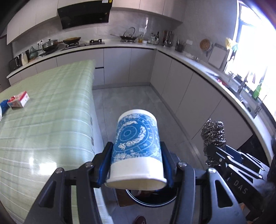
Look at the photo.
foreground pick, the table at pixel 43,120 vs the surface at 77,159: the surface at 77,159
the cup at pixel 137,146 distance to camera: 8.7 cm
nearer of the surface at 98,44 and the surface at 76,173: the surface at 76,173
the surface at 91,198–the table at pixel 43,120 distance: 24.9 cm
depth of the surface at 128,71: 163.2 cm
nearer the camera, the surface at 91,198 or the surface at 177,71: the surface at 91,198
